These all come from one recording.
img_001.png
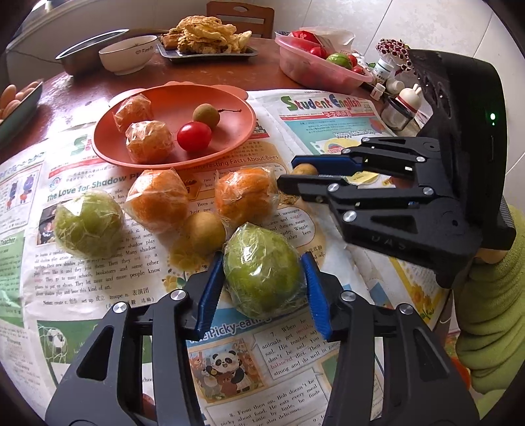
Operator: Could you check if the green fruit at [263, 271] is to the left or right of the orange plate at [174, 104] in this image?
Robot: right
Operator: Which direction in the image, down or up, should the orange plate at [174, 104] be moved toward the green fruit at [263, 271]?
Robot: down
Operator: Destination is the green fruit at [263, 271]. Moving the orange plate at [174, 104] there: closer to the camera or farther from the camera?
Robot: closer
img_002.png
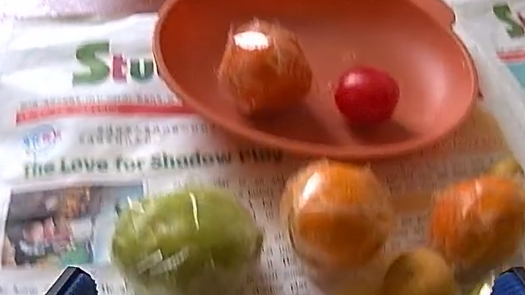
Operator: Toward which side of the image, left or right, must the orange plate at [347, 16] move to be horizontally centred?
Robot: left
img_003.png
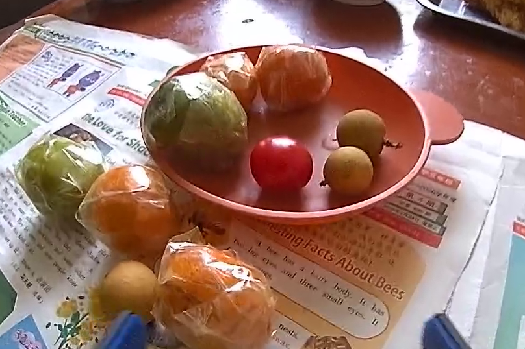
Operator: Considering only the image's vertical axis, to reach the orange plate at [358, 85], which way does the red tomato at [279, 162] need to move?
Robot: up
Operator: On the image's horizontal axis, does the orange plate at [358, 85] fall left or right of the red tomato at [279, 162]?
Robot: right
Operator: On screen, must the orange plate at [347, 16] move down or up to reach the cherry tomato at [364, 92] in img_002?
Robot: down
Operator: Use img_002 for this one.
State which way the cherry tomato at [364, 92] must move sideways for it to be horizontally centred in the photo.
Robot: left
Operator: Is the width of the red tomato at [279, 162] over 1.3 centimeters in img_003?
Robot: yep
